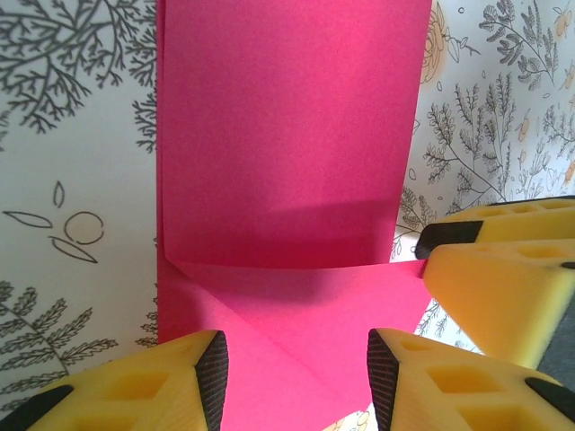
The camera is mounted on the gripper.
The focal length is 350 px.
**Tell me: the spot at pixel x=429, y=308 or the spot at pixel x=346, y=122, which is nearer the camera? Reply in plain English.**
The spot at pixel x=346, y=122 is nearer.

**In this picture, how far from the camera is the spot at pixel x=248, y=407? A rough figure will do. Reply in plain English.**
12 cm from the camera.

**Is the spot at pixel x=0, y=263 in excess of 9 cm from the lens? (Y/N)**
N

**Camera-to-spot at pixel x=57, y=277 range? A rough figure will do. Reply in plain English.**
The camera is 7 cm from the spot at pixel x=57, y=277.

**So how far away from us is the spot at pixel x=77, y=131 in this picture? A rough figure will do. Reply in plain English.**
Close to 7 cm.

